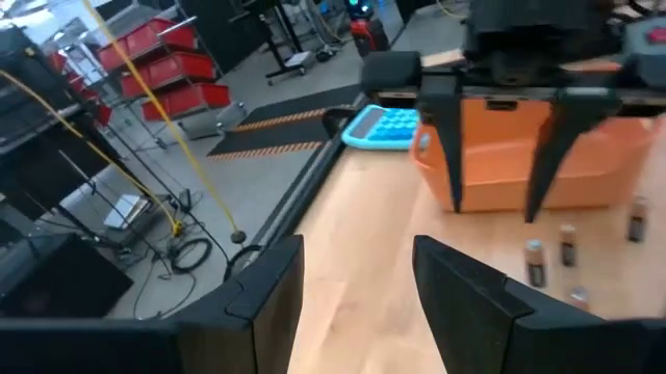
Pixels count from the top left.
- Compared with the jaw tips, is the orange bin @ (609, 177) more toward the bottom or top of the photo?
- The orange bin @ (609, 177) is nearer the top of the photo than the jaw tips.
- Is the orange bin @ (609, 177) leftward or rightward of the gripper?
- Right!
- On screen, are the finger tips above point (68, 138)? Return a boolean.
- False.
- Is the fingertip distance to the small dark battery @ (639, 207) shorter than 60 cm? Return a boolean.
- true
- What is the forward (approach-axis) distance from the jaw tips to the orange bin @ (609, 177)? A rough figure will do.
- About 17 cm along the axis.
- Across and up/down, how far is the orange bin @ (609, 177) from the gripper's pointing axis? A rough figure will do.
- Go 22 cm right and 3 cm down.
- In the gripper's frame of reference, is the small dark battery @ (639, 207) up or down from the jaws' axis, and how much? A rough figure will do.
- Move the gripper 5 cm down.
